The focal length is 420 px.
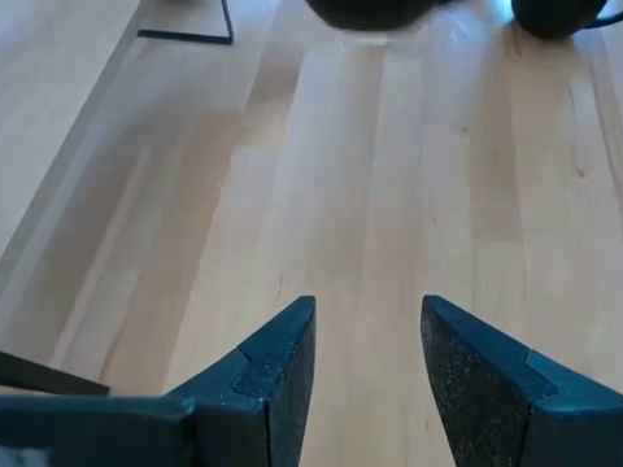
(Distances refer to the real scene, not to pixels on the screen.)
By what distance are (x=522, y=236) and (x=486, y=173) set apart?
0.243 feet

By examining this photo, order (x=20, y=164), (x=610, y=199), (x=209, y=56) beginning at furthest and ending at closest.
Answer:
(x=209, y=56)
(x=610, y=199)
(x=20, y=164)

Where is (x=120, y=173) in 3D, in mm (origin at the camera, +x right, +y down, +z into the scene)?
(-189, -60, 422)

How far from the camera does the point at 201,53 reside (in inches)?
19.69

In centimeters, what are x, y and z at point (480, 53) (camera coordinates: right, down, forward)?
(20.0, -21.3, 48.9)

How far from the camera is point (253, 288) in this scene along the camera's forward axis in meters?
0.361

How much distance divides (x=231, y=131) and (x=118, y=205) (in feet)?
0.437

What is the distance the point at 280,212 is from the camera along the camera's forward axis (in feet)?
1.299

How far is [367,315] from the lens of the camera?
0.347m

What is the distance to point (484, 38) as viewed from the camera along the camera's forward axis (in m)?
0.502

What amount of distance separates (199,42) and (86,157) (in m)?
0.195

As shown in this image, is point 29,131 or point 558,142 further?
point 558,142

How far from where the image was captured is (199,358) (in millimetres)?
335

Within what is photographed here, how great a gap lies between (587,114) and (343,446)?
0.420 meters

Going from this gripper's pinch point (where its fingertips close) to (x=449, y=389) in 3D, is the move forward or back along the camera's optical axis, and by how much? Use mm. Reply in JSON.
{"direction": "back", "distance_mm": 23}

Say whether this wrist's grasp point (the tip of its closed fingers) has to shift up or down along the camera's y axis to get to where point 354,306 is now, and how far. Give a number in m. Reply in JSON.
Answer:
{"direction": "down", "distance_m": 0.041}

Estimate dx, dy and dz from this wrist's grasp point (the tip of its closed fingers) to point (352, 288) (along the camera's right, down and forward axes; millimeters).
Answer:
(21, 27, 249)

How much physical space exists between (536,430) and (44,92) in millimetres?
312

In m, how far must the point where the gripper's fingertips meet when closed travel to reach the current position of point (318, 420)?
0.235

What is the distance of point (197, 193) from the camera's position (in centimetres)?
40.8

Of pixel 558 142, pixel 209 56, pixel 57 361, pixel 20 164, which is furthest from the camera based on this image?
pixel 209 56

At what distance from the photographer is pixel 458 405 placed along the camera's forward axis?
81 millimetres

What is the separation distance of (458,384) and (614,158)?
17.65 inches

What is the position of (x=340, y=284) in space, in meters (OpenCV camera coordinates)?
(0.025, 0.044, 0.360)

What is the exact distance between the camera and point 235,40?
1.673 feet

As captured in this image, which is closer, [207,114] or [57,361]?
[57,361]

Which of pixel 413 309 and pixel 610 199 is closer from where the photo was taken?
pixel 413 309
